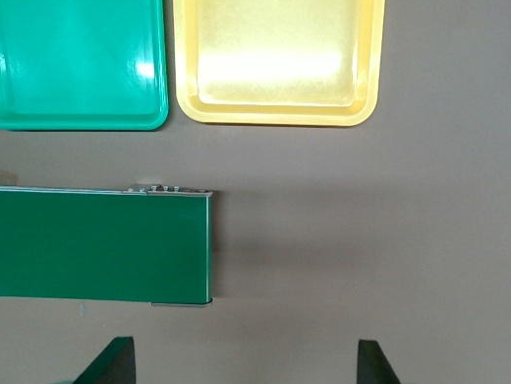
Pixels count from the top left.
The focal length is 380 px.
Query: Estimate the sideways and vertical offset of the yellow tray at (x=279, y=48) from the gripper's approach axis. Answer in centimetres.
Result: To center the yellow tray at (x=279, y=48) on the tool axis, the gripper moves 2.1 cm right and 23.5 cm up.
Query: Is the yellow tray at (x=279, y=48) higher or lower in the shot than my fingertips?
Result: In the shot, the yellow tray at (x=279, y=48) appears higher than the fingertips.
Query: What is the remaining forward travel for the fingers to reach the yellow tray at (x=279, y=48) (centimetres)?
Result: Something like 37.7 cm.
